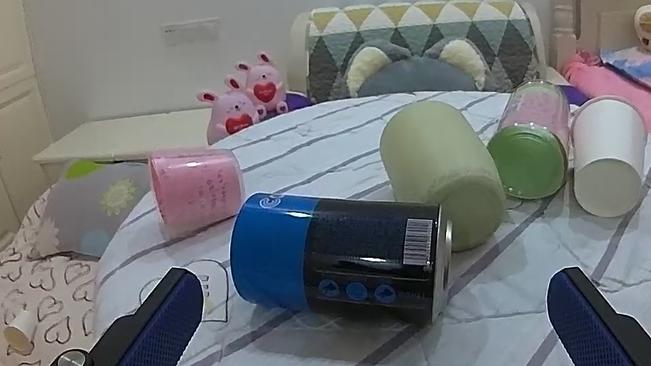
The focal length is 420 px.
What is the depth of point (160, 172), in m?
0.272
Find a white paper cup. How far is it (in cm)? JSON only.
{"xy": [609, 154], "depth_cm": 25.6}
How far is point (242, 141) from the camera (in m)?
0.479
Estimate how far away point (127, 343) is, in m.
0.071
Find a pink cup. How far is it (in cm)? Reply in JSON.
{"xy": [195, 193], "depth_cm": 28.5}
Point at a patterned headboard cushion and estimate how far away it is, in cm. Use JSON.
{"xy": [421, 42], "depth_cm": 111.9}
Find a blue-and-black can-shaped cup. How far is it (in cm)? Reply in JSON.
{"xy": [340, 258], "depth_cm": 19.4}
